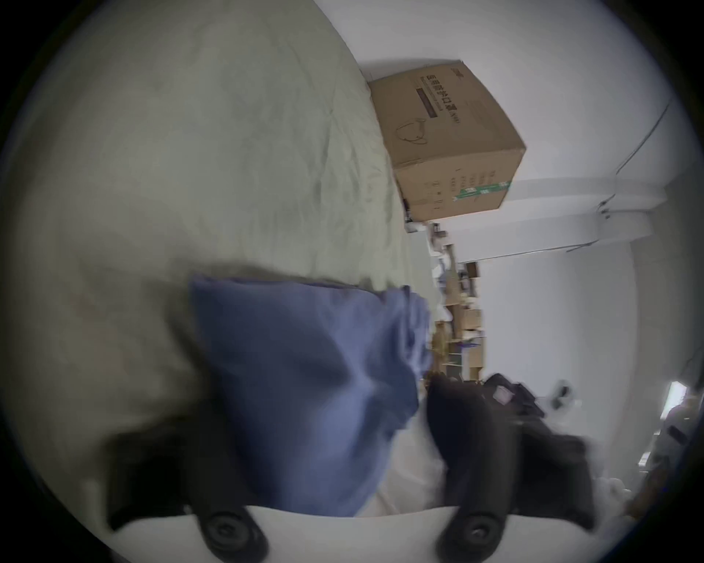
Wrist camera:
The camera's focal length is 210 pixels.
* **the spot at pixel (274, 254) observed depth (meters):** 0.108
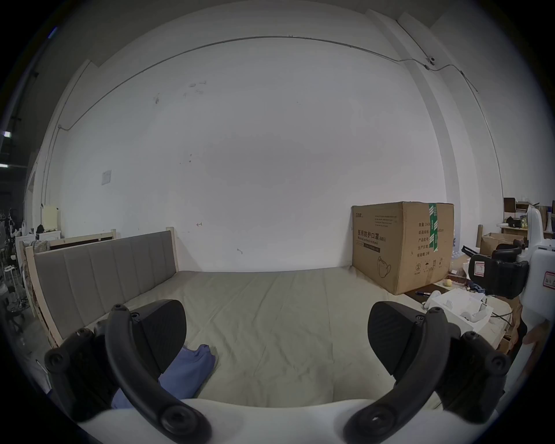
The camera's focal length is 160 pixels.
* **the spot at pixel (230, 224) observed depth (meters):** 1.263
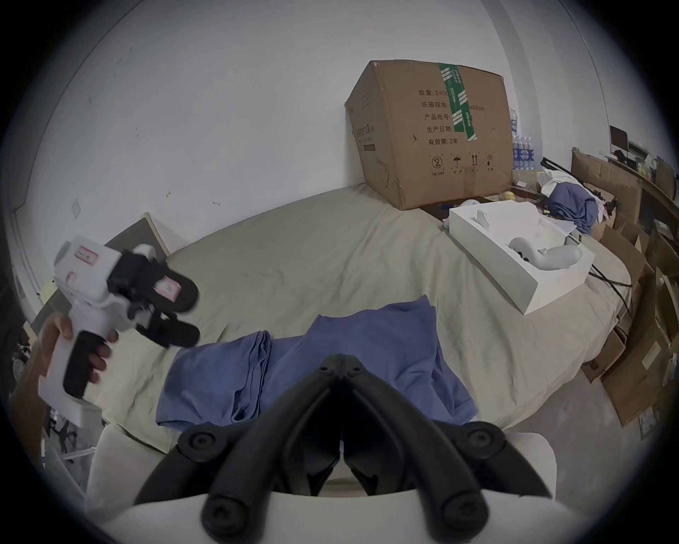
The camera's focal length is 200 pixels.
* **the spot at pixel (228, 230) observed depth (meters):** 1.025
